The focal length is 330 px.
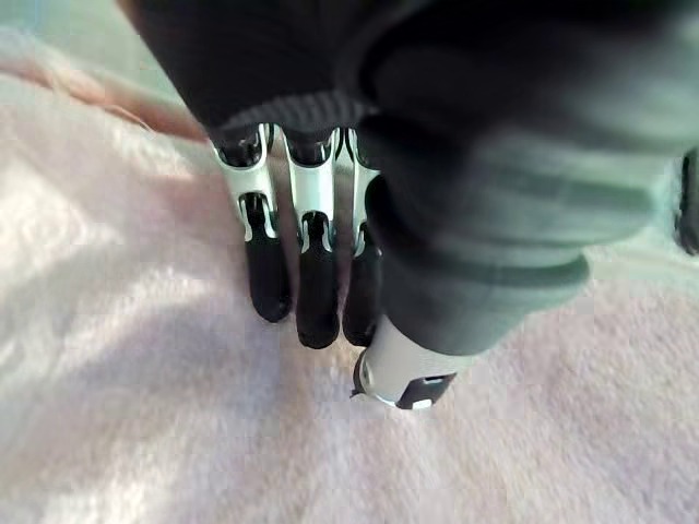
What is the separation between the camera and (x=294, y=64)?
7.4 centimetres

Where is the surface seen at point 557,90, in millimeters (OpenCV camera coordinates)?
(29, -26, 48)

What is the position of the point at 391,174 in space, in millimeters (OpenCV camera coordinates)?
(7, -21, 71)

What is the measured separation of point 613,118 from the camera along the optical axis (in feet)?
0.161

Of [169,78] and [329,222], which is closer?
[169,78]

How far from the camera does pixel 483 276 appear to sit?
0.071 metres

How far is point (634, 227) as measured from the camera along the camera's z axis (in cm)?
6.4

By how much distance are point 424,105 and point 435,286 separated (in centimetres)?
3.7

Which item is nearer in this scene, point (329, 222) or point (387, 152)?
point (387, 152)

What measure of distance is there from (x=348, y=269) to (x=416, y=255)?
0.074 m

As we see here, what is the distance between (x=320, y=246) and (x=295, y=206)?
22 mm

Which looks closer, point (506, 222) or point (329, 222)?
point (506, 222)

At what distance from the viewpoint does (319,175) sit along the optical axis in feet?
0.437

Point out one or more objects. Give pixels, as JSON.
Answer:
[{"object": "pink cloth", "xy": [132, 382]}]

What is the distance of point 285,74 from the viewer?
7.7cm

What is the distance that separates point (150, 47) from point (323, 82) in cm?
4.4

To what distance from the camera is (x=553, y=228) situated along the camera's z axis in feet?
0.202

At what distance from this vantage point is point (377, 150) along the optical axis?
0.071 m
